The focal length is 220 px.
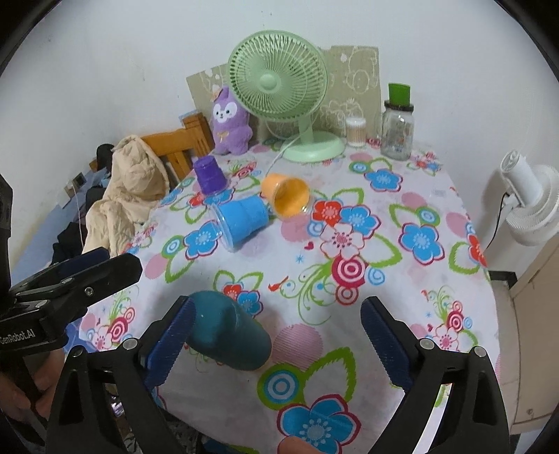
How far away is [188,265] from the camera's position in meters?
0.34

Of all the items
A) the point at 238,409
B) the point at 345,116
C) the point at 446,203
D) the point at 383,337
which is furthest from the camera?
the point at 345,116

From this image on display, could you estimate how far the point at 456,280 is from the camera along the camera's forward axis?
0.22 meters

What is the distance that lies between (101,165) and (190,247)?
0.94 meters

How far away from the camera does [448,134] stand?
0.44 m

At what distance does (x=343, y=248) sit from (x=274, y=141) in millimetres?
458

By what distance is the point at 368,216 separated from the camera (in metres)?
0.34

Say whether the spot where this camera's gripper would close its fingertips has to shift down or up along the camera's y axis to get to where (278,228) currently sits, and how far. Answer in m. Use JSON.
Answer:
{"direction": "up", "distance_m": 0.054}

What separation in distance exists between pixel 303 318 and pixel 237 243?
16.9 cm

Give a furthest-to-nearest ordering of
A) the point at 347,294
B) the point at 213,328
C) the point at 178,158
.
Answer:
the point at 178,158, the point at 347,294, the point at 213,328

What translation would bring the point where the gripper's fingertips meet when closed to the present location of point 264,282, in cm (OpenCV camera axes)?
(-1.9, 2.3, 16.2)

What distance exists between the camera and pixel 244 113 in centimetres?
53.6

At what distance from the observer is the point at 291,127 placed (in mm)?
605

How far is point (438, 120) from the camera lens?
1.380ft

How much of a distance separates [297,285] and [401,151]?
400 mm

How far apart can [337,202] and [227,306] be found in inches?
11.31

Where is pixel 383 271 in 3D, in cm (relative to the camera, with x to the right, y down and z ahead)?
(14.2, 4.3, 26.3)

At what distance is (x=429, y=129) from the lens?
45.3 centimetres

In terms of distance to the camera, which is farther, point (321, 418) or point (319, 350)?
point (319, 350)

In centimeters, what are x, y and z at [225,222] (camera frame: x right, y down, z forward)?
(-7.5, -2.4, 29.8)

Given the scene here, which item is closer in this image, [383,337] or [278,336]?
[383,337]

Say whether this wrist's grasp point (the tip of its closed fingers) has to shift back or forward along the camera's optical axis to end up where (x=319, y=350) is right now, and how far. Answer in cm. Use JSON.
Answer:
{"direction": "forward", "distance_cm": 8.5}

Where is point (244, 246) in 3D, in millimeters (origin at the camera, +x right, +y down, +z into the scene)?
(-53, 12, 344)

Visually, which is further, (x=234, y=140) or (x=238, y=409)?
(x=234, y=140)

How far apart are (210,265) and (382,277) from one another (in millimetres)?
256

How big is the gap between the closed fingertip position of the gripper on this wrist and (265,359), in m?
0.12

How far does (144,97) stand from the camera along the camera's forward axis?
589 mm
